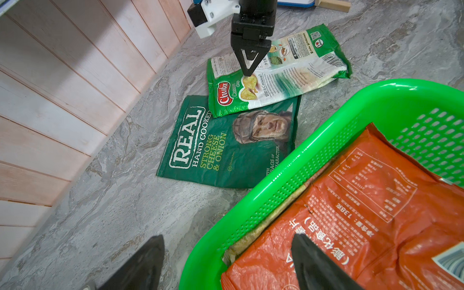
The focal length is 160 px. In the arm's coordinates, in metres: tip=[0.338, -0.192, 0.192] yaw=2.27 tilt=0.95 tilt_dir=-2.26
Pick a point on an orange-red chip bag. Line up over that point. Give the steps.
Orange-red chip bag: pixel (379, 213)
Going straight down, the gripper lands at: (252, 236)
Gap right in the picture ≈ 0.147 m
Gap up in the picture ≈ 0.023 m
Picture right, in the arm's axes = (cos(yaw), sin(yaw)) = (cos(2.27), sin(2.27)) = (-0.644, 0.765)
Picture up, in the arm's axes = (-sin(yaw), cos(yaw)) = (-0.765, -0.644)
Move = gap right × picture right + gap up × picture up = 0.147 × (-0.644, 0.765) + 0.023 × (-0.765, -0.644) = (-0.112, 0.098) m
New position = tip + move = (0.338, -0.192) + (-0.112, 0.098) = (0.226, -0.094) m
Distance to move = √((-0.112)² + 0.098²) = 0.149 m
Lined up already (within 0.02 m)? 0.149 ≥ 0.02, so no
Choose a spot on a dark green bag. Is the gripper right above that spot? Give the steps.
Dark green bag: pixel (226, 151)
Going straight down, the gripper lands at: (252, 236)
Gap right in the picture ≈ -0.045 m
Gap up in the picture ≈ 0.133 m
Picture right, in the arm's axes = (cos(yaw), sin(yaw)) = (cos(2.27), sin(2.27)) = (-0.644, 0.765)
Picture up, in the arm's axes = (-sin(yaw), cos(yaw)) = (-0.765, -0.644)
Move = gap right × picture right + gap up × picture up = -0.045 × (-0.644, 0.765) + 0.133 × (-0.765, -0.644) = (-0.073, -0.120) m
New position = tip + move = (0.338, -0.192) + (-0.073, -0.120) = (0.265, -0.312) m
Distance to move = √((-0.073)² + (-0.120)²) = 0.140 m
Lined up (within 0.02 m)? 0.140 ≥ 0.02, so no
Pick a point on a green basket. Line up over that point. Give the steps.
Green basket: pixel (414, 110)
Going straight down, the gripper lands at: (252, 236)
Gap right in the picture ≈ 0.210 m
Gap up in the picture ≈ 0.130 m
Picture right, in the arm's axes = (cos(yaw), sin(yaw)) = (cos(2.27), sin(2.27)) = (-0.644, 0.765)
Picture up, in the arm's axes = (-sin(yaw), cos(yaw)) = (-0.765, -0.644)
Move = gap right × picture right + gap up × picture up = 0.210 × (-0.644, 0.765) + 0.130 × (-0.765, -0.644) = (-0.235, 0.077) m
New position = tip + move = (0.338, -0.192) + (-0.235, 0.077) = (0.103, -0.115) m
Distance to move = √((-0.235)² + 0.077²) = 0.247 m
Lined up already (within 0.02 m)? 0.247 ≥ 0.02, so no
